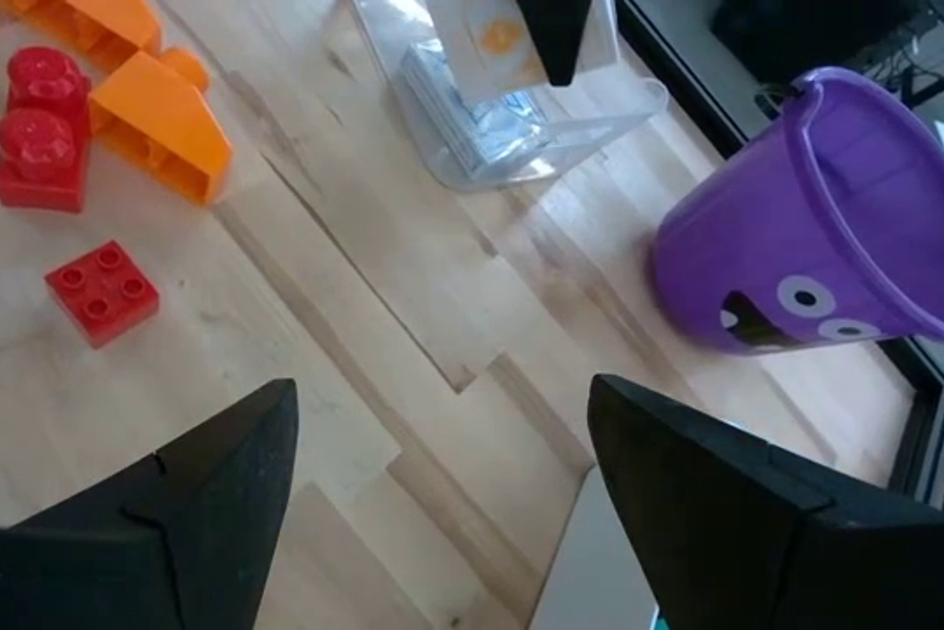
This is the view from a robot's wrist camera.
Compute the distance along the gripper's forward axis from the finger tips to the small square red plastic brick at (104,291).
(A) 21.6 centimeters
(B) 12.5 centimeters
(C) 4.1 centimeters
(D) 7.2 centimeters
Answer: (B)
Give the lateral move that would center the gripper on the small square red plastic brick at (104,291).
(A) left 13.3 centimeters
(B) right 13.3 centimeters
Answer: (A)
